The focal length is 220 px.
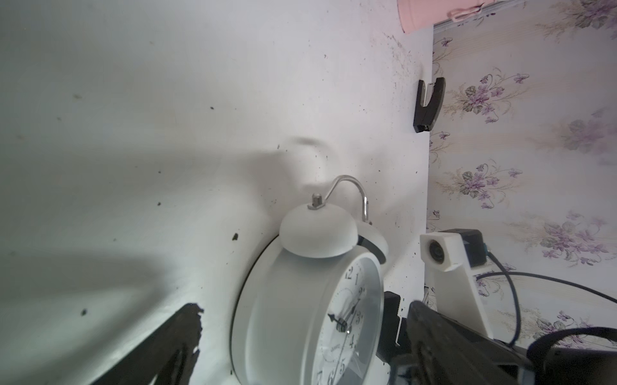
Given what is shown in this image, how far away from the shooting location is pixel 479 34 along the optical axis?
555 mm

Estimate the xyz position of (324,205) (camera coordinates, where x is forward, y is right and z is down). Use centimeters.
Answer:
(14.1, 1.3, 0.9)

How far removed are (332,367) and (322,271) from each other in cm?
7.0

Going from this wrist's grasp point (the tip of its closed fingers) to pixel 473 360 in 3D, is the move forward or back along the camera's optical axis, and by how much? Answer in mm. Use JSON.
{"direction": "back", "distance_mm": 33}

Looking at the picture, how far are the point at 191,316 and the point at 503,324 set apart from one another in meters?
0.833

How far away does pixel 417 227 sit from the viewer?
0.526 m

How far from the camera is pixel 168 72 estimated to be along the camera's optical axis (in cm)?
9.7

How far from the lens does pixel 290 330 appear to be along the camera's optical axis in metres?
0.111

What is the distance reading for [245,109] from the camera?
0.423ft

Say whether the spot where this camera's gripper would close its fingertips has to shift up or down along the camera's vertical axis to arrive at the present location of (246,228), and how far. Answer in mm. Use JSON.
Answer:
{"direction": "up", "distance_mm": 28}

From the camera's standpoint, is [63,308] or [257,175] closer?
[63,308]

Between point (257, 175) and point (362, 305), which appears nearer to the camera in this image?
point (257, 175)

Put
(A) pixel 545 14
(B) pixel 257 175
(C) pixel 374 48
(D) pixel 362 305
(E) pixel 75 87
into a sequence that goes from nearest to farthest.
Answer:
(E) pixel 75 87 < (B) pixel 257 175 < (D) pixel 362 305 < (C) pixel 374 48 < (A) pixel 545 14

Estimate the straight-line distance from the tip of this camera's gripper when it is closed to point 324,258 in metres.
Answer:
0.036

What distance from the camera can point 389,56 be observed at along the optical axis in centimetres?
31.4

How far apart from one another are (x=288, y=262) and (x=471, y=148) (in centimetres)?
67.5

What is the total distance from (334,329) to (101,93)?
162 millimetres

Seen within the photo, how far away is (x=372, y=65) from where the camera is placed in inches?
10.57

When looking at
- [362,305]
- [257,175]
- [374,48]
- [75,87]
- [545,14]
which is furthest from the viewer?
[545,14]

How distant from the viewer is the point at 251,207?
0.137 metres

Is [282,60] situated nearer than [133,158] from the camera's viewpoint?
No

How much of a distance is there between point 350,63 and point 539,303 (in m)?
0.743

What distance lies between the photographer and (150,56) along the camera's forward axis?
92mm

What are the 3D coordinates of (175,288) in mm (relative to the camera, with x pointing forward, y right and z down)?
(105, -63, 45)

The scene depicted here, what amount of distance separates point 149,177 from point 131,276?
4.0 centimetres

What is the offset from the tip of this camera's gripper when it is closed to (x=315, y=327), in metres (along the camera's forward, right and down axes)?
(0.012, 0.005, 0.014)

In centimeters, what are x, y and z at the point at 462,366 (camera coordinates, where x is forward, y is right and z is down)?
(6.3, 4.6, 4.8)
